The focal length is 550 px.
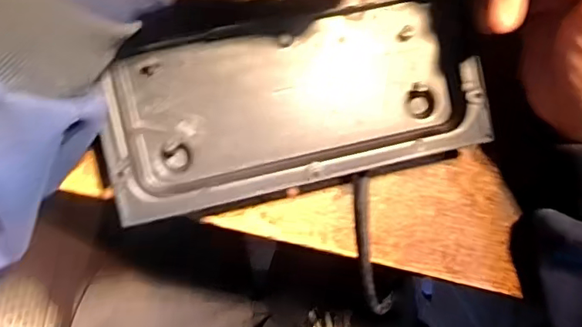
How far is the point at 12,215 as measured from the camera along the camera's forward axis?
266 millimetres

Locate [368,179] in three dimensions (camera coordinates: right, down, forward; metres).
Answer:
(0.044, 0.009, 0.306)

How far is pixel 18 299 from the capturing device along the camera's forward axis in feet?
3.499

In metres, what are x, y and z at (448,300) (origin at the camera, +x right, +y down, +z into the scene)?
(0.328, 0.285, 1.124)

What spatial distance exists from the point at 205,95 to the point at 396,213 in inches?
5.03

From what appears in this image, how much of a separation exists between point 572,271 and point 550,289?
0.067ft

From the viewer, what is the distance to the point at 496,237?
0.323 metres

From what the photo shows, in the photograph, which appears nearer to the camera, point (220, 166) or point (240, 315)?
point (220, 166)

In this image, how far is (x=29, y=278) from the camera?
1065mm

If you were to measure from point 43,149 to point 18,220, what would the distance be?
0.053 m

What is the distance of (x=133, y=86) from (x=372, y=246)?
6.22 inches

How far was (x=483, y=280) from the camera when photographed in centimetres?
32.5

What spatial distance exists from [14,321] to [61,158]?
94.7cm

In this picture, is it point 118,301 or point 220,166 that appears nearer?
point 220,166

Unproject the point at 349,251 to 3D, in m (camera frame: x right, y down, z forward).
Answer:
(0.035, 0.051, 0.319)

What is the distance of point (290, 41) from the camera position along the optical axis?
11.63 inches

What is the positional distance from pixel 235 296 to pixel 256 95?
34.7 centimetres

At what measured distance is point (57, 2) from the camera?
0.217 meters

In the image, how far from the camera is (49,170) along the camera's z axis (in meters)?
0.260

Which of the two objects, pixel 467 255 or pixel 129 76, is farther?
pixel 467 255

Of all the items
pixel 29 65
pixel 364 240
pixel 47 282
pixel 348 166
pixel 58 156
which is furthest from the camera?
pixel 47 282

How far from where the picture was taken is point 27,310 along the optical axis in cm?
107.4

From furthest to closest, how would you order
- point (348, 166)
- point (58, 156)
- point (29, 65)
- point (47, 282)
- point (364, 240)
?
point (47, 282) → point (364, 240) → point (348, 166) → point (58, 156) → point (29, 65)
